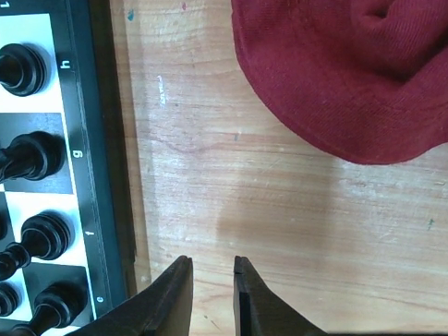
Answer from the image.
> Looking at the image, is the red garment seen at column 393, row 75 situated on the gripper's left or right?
Right, I think.
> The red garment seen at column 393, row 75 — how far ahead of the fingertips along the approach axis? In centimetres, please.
Looks like 1.5 centimetres.
